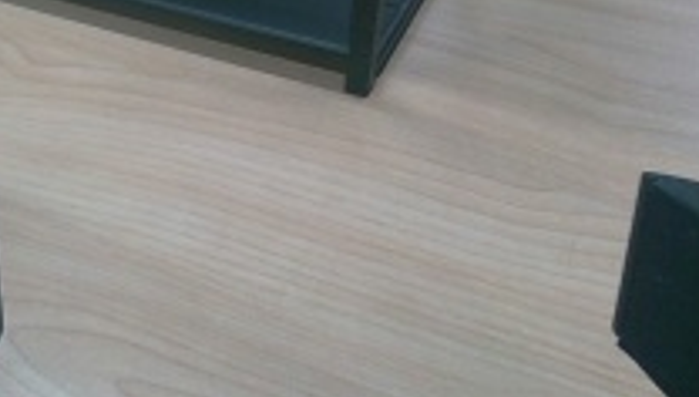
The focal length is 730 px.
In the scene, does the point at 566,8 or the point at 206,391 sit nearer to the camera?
the point at 206,391

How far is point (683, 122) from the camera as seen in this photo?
31.4cm

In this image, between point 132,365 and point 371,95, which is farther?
point 371,95

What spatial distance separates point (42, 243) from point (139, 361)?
6.1cm

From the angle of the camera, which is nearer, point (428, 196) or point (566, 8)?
point (428, 196)

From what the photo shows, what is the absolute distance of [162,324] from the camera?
0.225 metres

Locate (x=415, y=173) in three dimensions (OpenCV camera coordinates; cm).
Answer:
(2.4, -1.0, 28.3)

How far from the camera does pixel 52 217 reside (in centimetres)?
25.2

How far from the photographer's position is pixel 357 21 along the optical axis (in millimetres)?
291

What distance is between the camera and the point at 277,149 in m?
0.286

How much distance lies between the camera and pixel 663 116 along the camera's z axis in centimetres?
31.6

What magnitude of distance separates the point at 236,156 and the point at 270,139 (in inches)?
0.66

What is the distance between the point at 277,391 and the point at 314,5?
0.190 meters

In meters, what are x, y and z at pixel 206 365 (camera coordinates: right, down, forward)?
(-0.043, 0.049, 0.217)

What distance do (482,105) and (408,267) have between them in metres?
0.097

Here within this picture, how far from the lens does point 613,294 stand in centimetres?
24.8

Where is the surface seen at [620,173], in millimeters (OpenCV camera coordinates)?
(100, -10, 290)

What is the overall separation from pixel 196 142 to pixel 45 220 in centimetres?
6.6

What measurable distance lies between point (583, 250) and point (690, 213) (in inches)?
6.91

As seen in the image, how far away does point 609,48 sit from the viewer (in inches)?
13.79

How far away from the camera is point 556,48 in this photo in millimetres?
349
